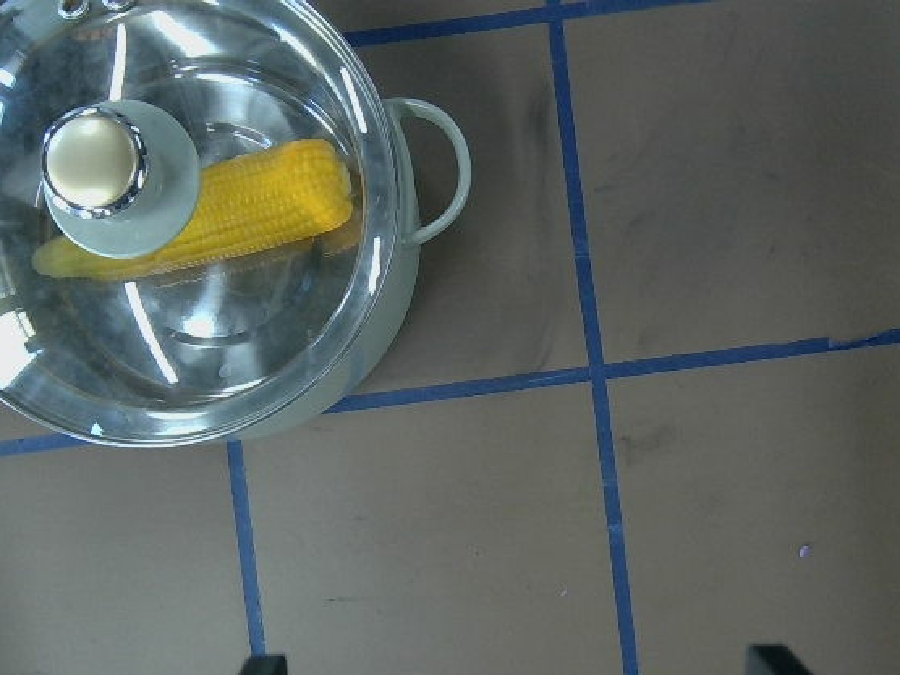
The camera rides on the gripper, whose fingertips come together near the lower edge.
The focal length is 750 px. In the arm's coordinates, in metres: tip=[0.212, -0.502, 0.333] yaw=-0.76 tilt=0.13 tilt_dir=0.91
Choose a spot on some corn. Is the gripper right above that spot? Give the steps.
Corn: at (280, 195)
Spot straight below the gripper: (483, 497)
Offset right in the image ~ -0.106 m
Offset up in the image ~ 0.171 m
Image right, in the arm's axes = (cos(yaw), sin(yaw)) = (cos(-0.76), sin(-0.76)) = (0.725, -0.689)
Image up, in the arm's axes = (-sin(yaw), cos(yaw)) = (0.689, 0.725)
Move = offset right * image right + offset up * image up = -0.106 * (0.725, -0.689) + 0.171 * (0.689, 0.725) = (0.041, 0.197) m
Target = tip + move = (0.212, -0.502) + (0.041, 0.197) = (0.253, -0.305) m
Length of the move = sqrt(0.041**2 + 0.197**2) = 0.201 m
Lined up (within 0.02 m)? 0.201 >= 0.02, so no
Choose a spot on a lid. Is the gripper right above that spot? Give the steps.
Lid: at (144, 356)
Spot straight below the gripper: (483, 497)
Offset right in the image ~ -0.187 m
Offset up in the image ~ 0.089 m
Image right, in the arm's axes = (cos(yaw), sin(yaw)) = (cos(-0.76), sin(-0.76)) = (0.725, -0.689)
Image up, in the arm's axes = (-sin(yaw), cos(yaw)) = (0.689, 0.725)
Move = offset right * image right + offset up * image up = -0.187 * (0.725, -0.689) + 0.089 * (0.689, 0.725) = (-0.074, 0.193) m
Target = tip + move = (0.212, -0.502) + (-0.074, 0.193) = (0.138, -0.309) m
Length of the move = sqrt((-0.074)**2 + 0.193**2) = 0.207 m
Lined up (within 0.02 m)? 0.207 >= 0.02, so no
